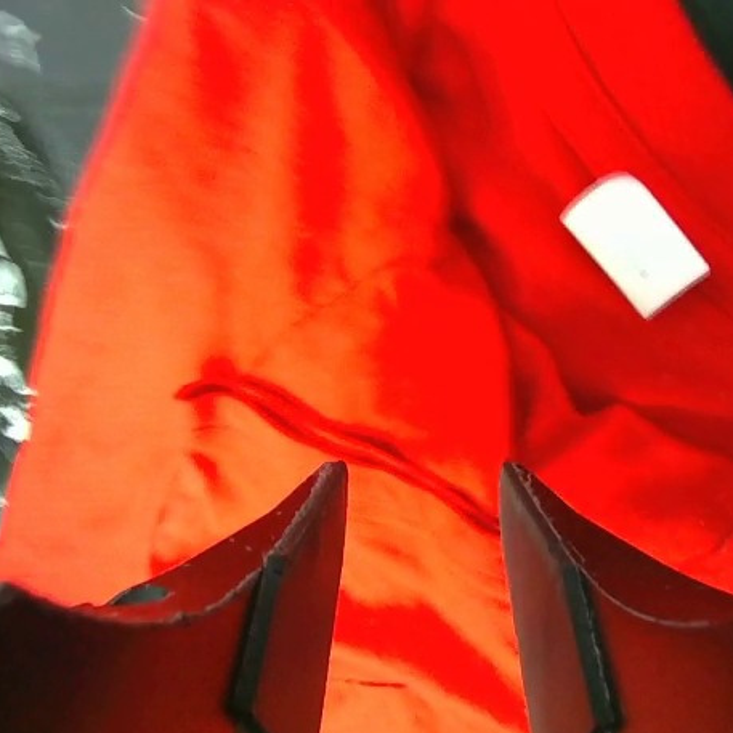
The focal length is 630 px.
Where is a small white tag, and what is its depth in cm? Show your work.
Pixel: (626, 231)
Edges: (590, 188), (680, 295)
Size in pixels = sqrt((680 - 590)^2 + (295 - 188)^2) = 140 px
Real size ≈ 2.8 cm
Distance = focal length * real size / size in pixels = 630 * 2.8 / 140 = 12.6 cm
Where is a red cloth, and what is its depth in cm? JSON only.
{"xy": [401, 159], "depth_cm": 14.9}
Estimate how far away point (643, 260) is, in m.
0.12
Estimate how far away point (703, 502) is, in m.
0.14
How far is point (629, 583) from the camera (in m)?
0.08
